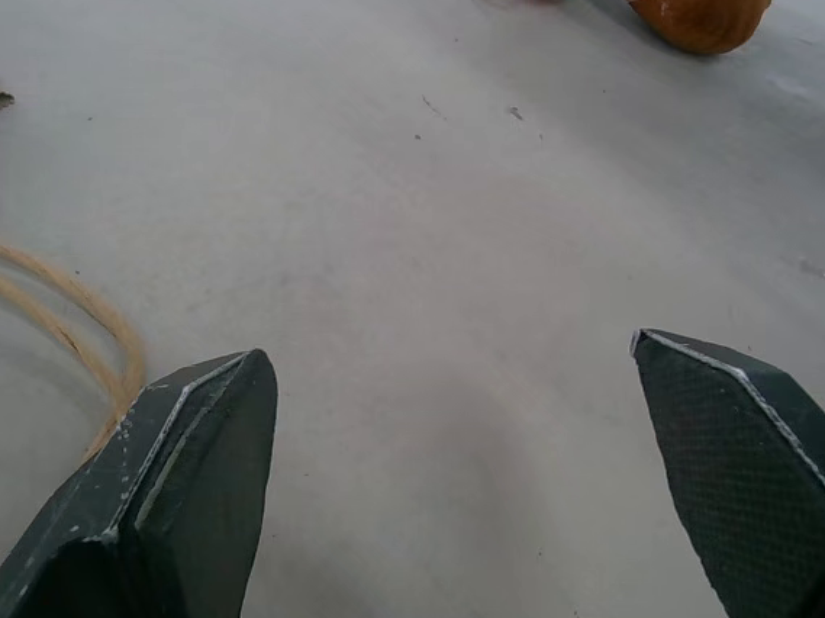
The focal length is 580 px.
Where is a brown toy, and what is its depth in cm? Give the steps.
Position in the image: (695, 9)
Edges: (638, 17), (761, 17)
Apparent span = 761 - 638 = 123 px
Real span ≈ 5.9 cm
Depth = focal length · real span / apparent span = 580 · 5.9 / 123 = 27.8 cm
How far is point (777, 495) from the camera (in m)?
0.064
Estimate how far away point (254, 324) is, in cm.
13.5
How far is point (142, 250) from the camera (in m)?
0.141
